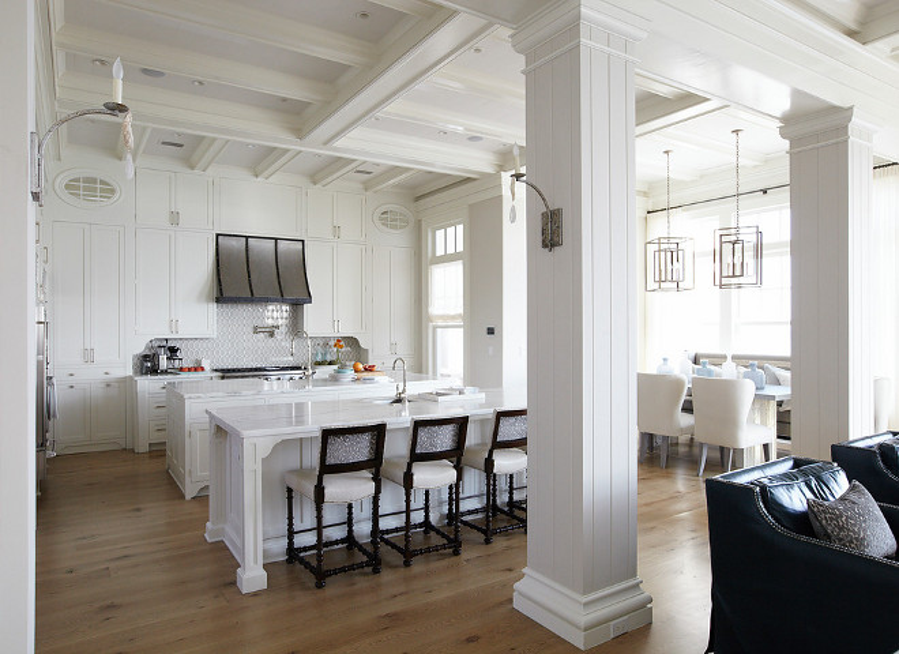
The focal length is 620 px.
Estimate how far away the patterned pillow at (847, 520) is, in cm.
224.6
